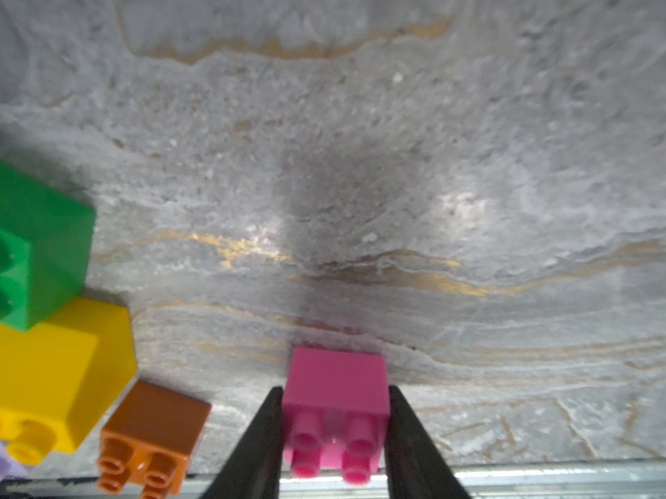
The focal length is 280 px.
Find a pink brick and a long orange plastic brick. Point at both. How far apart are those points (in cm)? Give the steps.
Pink brick: pixel (337, 409), depth: about 8.1 cm
Long orange plastic brick: pixel (151, 432), depth: about 10.2 cm
Gap in the image plane: about 7.0 cm
Depth gap = 10.2 - 8.1 = 2.1 cm
Distance = sqrt(gap in the image plane^2 + depth gap^2) = sqrt(7.0^2 + 2.1^2) = 7.3 cm
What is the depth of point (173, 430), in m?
0.105
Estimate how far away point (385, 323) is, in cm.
9.0
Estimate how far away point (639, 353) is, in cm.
8.8
